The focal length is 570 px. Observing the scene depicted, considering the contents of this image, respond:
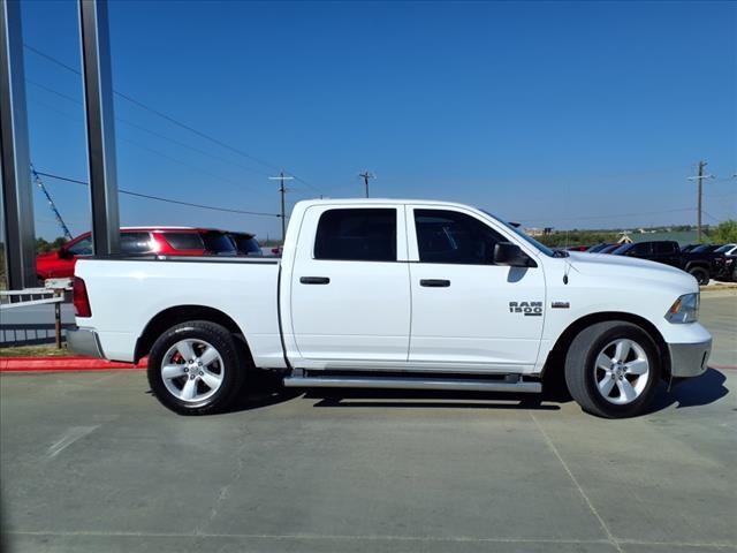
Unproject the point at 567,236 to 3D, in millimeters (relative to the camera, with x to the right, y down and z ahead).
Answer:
(21298, -4260, 61562)

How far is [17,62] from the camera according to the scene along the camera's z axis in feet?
30.7

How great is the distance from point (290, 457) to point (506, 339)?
2.07 meters

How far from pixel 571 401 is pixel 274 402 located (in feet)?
9.60

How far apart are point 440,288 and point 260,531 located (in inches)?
99.3

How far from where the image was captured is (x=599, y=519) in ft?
10.9

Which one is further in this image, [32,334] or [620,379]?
[32,334]

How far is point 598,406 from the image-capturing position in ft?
16.3

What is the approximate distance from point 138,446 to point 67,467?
0.53m

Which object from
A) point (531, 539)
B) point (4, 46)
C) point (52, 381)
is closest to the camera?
point (531, 539)

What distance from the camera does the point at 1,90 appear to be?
361 inches

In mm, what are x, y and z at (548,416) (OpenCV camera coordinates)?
(1621, 1258, 5164)

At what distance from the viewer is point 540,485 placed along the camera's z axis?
376 cm

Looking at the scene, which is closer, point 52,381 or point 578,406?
point 578,406

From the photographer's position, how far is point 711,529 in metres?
3.21

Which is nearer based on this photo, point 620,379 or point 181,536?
point 181,536

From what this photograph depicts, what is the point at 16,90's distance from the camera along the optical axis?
9.29 metres

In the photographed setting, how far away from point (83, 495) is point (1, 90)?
319 inches

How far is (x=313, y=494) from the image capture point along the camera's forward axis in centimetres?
366

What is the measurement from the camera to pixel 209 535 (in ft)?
10.4

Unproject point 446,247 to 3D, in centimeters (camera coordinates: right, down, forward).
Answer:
(69, -26, 513)

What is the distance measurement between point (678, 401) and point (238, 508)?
4385 millimetres

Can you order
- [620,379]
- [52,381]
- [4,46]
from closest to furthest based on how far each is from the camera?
1. [620,379]
2. [52,381]
3. [4,46]
